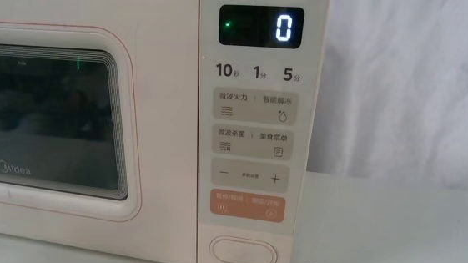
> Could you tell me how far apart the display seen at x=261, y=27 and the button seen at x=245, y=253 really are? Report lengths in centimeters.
~17.8 centimeters
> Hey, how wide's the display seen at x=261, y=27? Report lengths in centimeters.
roughly 2.5 centimeters
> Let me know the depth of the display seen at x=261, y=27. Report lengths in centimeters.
Somewhere near 20.8 centimeters.
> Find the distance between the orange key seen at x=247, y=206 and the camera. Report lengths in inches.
It's 10.3 inches away.
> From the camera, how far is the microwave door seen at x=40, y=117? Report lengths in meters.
0.275 meters from the camera.
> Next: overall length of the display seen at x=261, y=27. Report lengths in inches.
That's around 2.1 inches.
